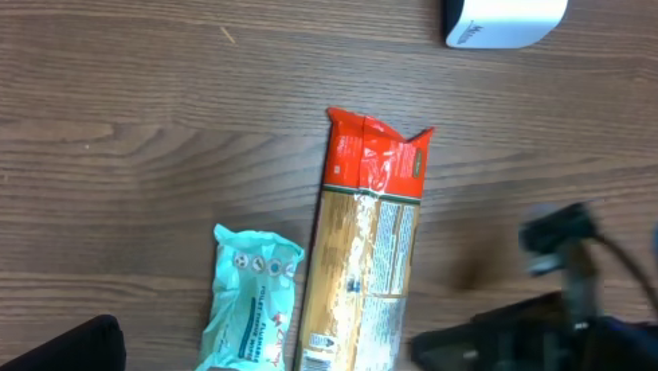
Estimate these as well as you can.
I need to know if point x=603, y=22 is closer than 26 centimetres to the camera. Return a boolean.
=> false
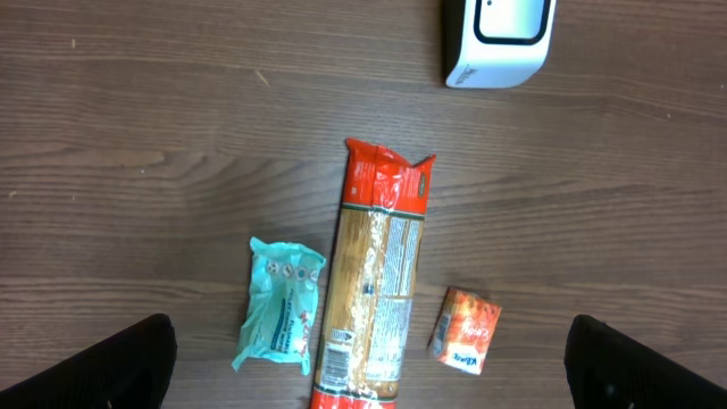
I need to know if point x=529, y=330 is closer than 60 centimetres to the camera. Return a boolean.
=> true
